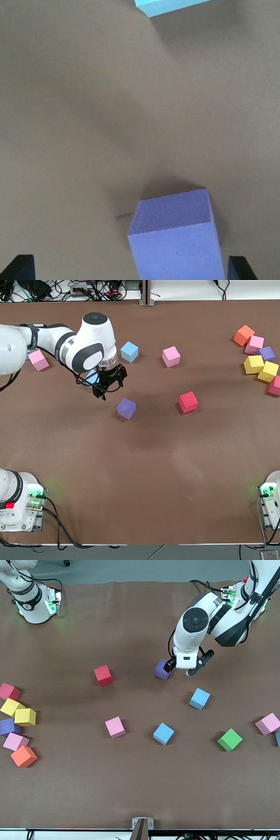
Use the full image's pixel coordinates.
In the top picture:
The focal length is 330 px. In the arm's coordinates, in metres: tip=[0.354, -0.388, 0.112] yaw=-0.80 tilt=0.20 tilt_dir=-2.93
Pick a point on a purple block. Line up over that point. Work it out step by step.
Purple block: pixel (176, 246)
Going straight down, the gripper lands at: (155, 186)
Error right in the picture ≈ 0.021 m
Error up in the picture ≈ -0.017 m
Picture right, in the arm's axes = (cos(yaw), sin(yaw)) = (cos(-0.80), sin(-0.80)) = (0.697, -0.717)
Picture up, in the arm's axes = (-sin(yaw), cos(yaw)) = (0.717, 0.697)
Move = error right · picture right + error up · picture up = 0.021 · (0.697, -0.717) + (-0.017) · (0.717, 0.697) = (0.002, -0.027) m
Target = tip + move = (0.354, -0.388) + (0.002, -0.027) = (0.356, -0.415) m
Length of the move = √(0.002² + (-0.027)²) = 0.027 m
Lined up already (within 0.02 m)? 0.027 ≥ 0.02, so no
